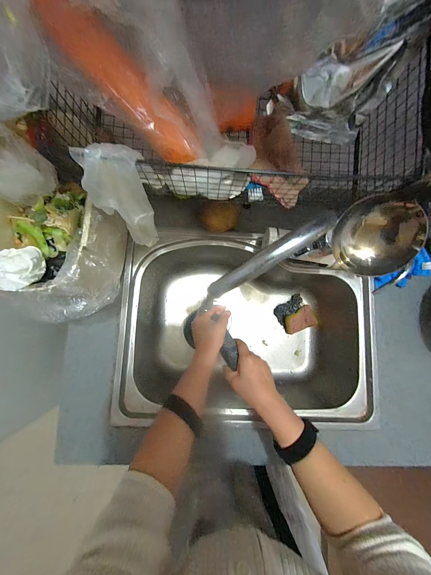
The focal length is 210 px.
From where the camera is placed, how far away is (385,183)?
243mm

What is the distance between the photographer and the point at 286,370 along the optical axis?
0.647 meters

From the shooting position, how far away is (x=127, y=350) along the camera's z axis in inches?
18.02

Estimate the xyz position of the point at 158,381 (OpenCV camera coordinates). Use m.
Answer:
(-0.157, 0.257, 0.578)

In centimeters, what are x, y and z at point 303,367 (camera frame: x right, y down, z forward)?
(26.5, 24.3, 64.0)

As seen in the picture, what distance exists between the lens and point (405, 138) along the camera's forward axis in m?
0.220

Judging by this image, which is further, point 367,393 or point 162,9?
point 367,393

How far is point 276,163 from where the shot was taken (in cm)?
26.8

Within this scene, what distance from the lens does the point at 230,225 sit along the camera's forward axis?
1.550ft

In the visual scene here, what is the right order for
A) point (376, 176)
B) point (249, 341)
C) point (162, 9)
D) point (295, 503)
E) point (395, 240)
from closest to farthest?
point (162, 9)
point (395, 240)
point (376, 176)
point (295, 503)
point (249, 341)

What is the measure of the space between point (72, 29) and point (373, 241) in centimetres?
32.9

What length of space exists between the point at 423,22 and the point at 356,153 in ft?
0.373

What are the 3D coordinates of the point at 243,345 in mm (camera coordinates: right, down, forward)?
(55, 115, 421)

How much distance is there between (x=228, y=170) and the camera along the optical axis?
0.840 feet

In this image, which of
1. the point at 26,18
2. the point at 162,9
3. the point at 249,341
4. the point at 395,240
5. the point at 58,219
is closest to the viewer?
the point at 26,18

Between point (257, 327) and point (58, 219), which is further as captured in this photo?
point (257, 327)

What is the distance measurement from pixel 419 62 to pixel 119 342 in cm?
58.0

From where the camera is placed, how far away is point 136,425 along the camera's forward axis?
1.431 ft

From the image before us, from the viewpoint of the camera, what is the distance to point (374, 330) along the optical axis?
487 mm

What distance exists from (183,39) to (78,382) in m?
0.568

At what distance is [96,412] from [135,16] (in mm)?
589

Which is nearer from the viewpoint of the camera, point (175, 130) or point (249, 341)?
point (175, 130)

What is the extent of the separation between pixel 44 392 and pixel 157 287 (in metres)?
0.450
